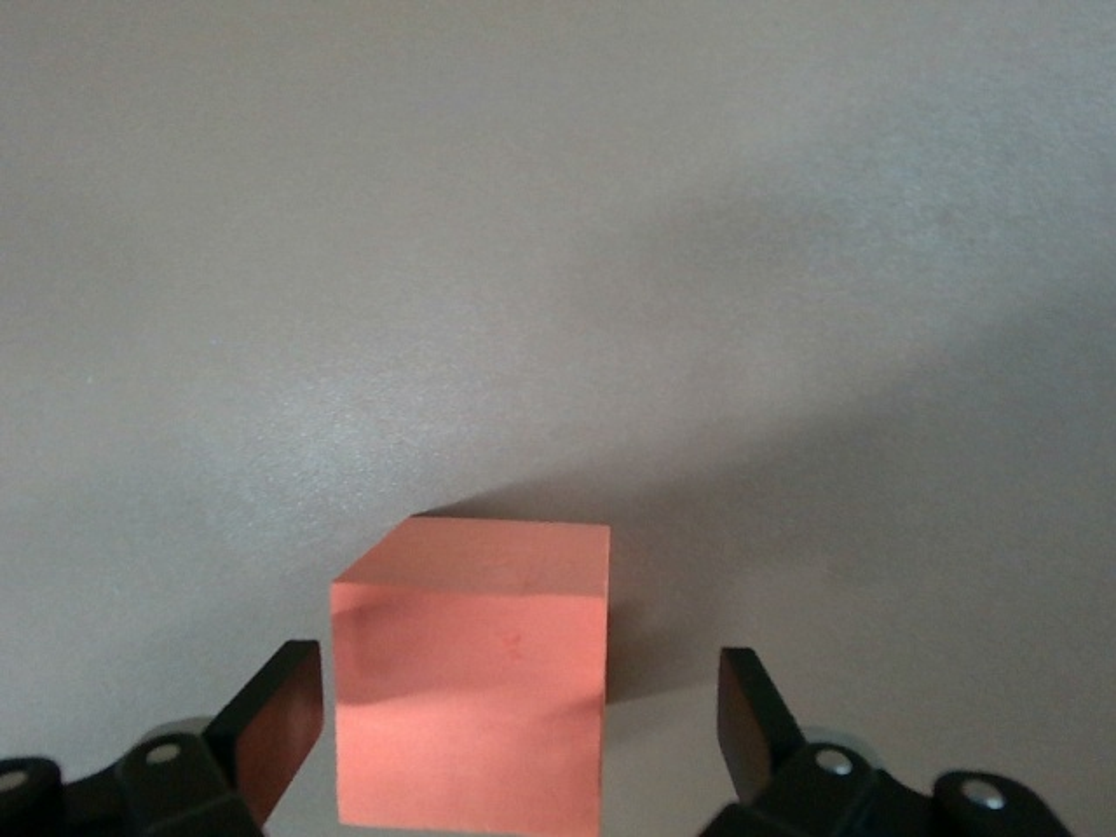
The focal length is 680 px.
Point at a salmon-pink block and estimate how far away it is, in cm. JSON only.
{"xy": [471, 623], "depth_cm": 14.8}
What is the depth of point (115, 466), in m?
0.218
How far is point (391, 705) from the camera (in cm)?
15.2
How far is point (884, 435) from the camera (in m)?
0.192
